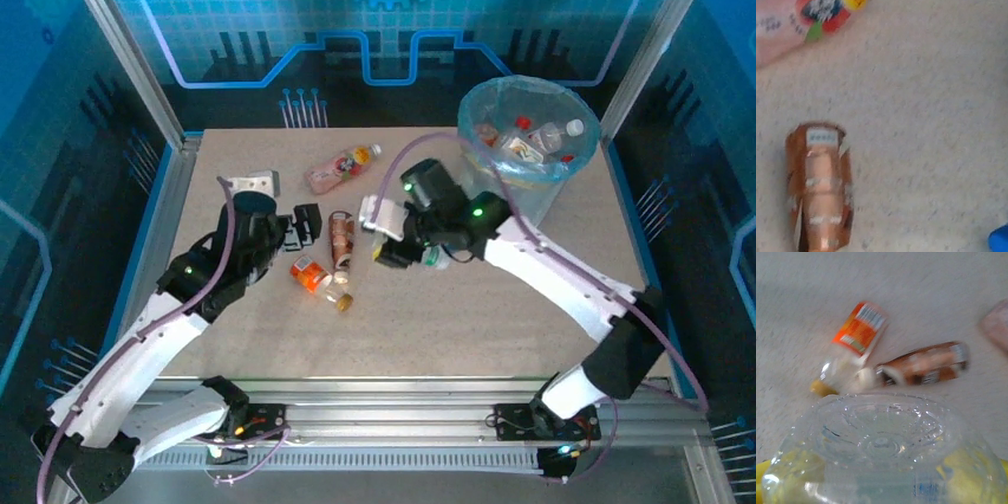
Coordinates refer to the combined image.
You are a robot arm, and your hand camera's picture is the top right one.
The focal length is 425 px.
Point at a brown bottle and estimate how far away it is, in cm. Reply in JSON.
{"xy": [820, 202], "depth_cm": 34.3}
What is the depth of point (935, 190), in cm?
43.4
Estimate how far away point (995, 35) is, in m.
0.583
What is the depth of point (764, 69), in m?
0.465
